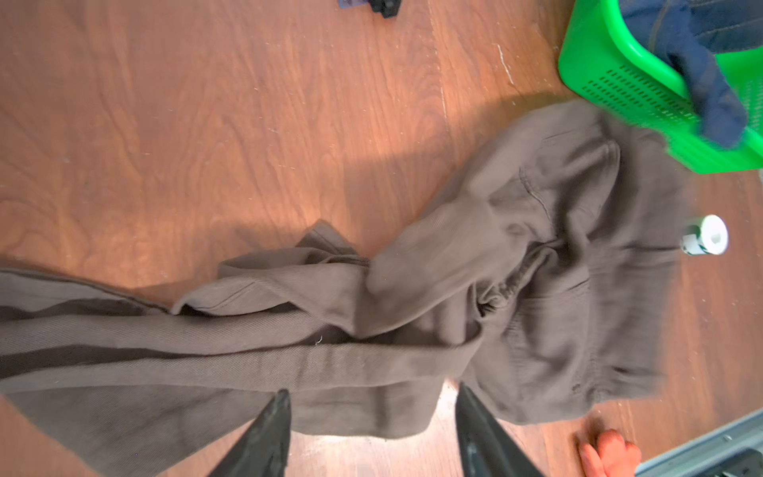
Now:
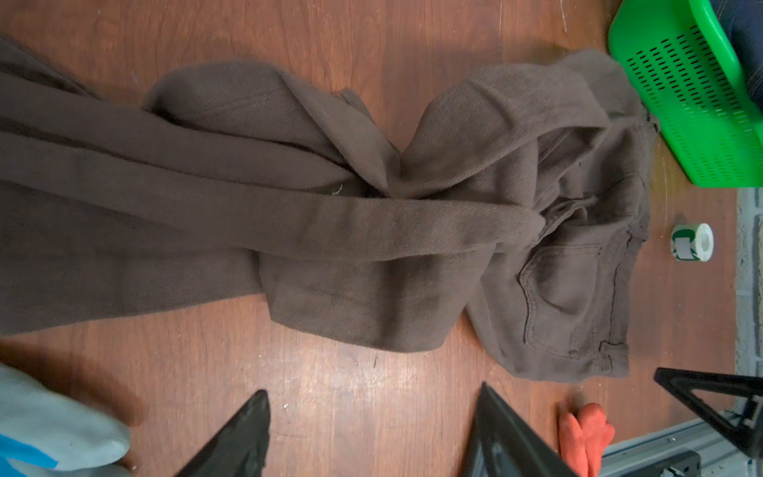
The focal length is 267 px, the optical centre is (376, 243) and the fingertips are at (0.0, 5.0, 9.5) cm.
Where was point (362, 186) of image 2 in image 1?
[337, 329]
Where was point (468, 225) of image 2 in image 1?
[416, 364]
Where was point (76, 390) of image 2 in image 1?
out of view
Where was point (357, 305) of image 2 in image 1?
[354, 405]
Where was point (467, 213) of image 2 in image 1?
[413, 355]
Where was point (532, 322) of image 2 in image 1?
[522, 379]
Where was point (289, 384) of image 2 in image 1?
[318, 471]
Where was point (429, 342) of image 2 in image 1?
[414, 430]
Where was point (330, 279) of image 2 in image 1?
[328, 391]
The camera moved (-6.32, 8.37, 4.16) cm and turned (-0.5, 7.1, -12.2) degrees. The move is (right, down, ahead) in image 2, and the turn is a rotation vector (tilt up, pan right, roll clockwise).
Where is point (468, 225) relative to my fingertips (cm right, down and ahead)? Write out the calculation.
Same point in image 1: (416, 364)
Lens distortion: small, but non-square pixels can throw off triangulation
Depth ≈ 14.7 cm
Right of the camera = (x - centre x) * depth / focal length = (468 - 376) * 14.7 / 267 = 5.1 cm
Down from the camera = (y - centre y) * depth / focal length = (225 - 243) * 14.7 / 267 = -1.0 cm
From the fingertips = (right, down, depth) - fingertips = (5.1, -1.0, 14.7) - (0.0, 5.0, 9.5) = (5.1, -6.0, 5.2) cm
Between the fingers? no
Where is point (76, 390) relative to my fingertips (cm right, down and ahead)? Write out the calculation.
Same point in image 1: out of view, so can't triangulate
Depth ≈ 16.5 cm
Right of the camera ≈ -18.6 cm
Down from the camera ≈ 8.5 cm
From the fingertips = (right, down, depth) - fingertips = (-18.6, 8.5, 16.5) - (0.0, 5.0, 9.5) = (-18.6, 3.5, 7.0) cm
Between the fingers? no
